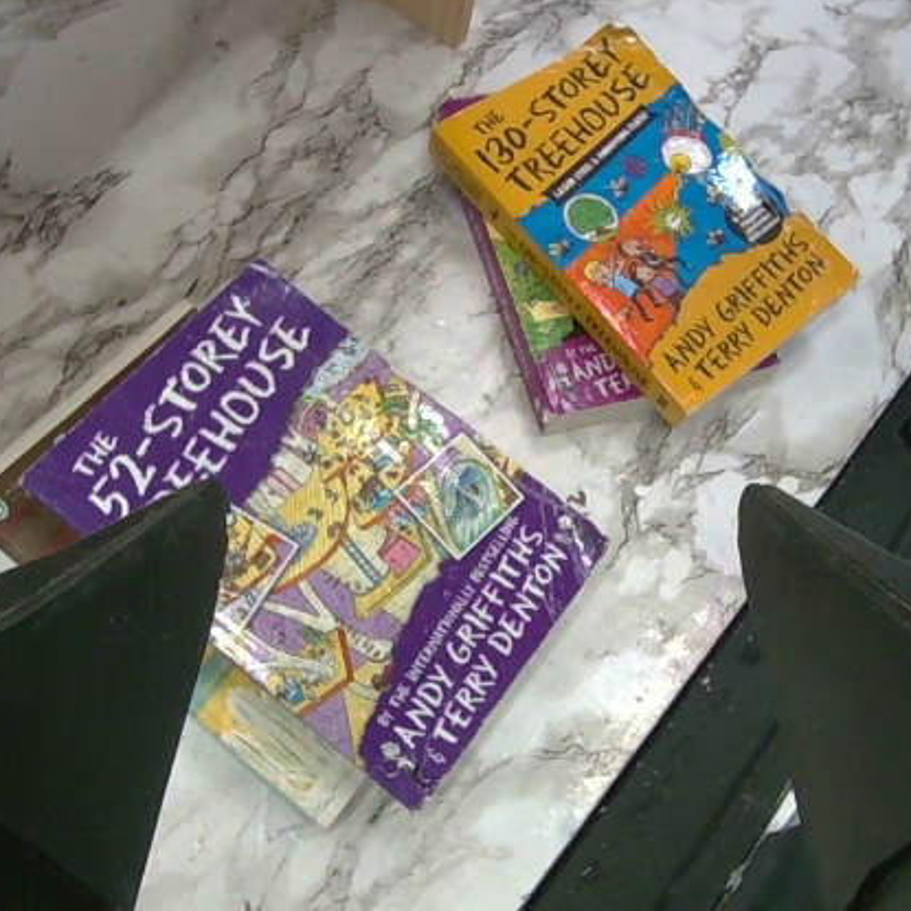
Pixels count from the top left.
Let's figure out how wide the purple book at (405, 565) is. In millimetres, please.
127 millimeters

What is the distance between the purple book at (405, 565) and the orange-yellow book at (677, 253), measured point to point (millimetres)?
211 millimeters

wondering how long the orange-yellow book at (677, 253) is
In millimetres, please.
197 millimeters

